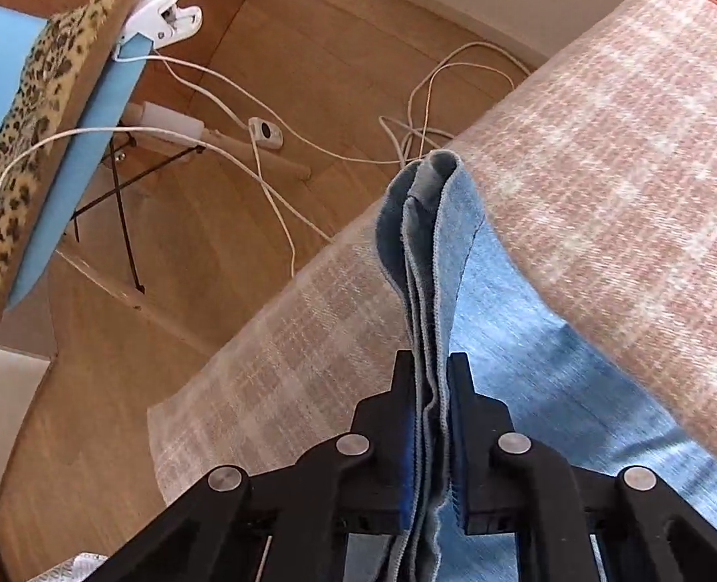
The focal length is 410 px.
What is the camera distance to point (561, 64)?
8.05 inches

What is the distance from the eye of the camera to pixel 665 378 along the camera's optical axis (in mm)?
143

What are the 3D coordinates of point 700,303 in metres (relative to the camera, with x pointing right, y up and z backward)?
(0.156, -0.009, -0.142)

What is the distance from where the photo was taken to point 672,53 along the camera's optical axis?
0.171m

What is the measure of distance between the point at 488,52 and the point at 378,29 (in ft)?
0.866

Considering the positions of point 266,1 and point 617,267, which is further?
point 266,1

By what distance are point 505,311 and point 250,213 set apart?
0.661 metres

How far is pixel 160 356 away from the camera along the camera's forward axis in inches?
30.58

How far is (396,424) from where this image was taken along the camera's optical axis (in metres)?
0.086

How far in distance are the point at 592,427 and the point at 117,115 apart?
0.458m

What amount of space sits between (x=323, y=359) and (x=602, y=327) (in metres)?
0.142

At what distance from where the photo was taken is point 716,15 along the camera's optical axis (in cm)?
15.7

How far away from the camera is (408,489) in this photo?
7.1cm

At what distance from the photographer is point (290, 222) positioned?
71.0 cm

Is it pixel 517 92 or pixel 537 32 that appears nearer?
pixel 517 92

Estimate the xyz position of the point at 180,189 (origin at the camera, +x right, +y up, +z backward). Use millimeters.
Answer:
(-414, 221, -859)
